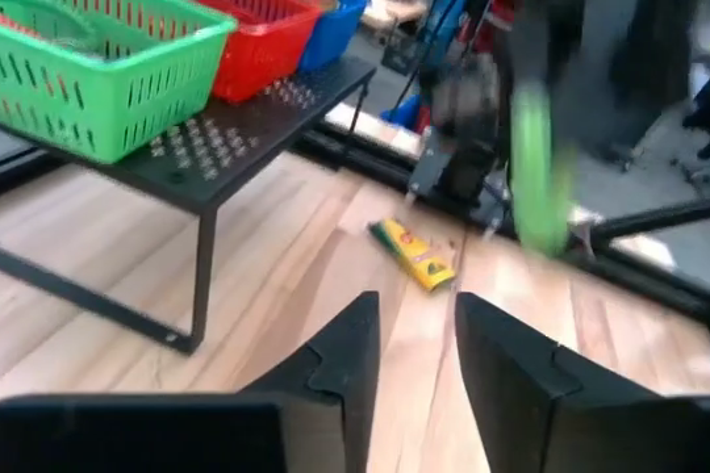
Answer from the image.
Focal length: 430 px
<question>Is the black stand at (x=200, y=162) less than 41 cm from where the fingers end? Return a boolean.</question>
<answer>true</answer>
